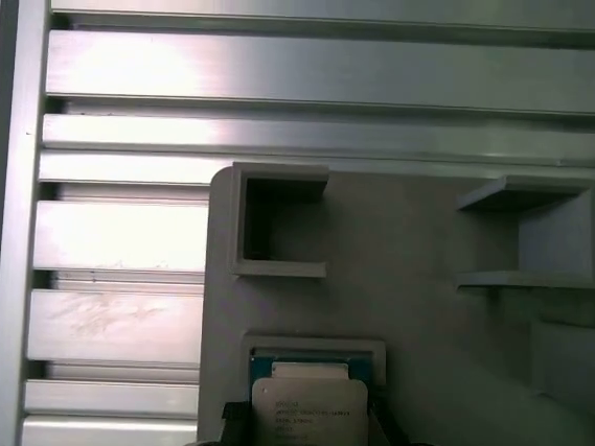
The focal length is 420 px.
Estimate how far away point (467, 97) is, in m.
0.190
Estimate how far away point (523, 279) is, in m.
0.139
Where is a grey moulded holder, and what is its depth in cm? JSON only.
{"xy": [555, 209], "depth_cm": 15.5}
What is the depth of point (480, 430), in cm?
17.4
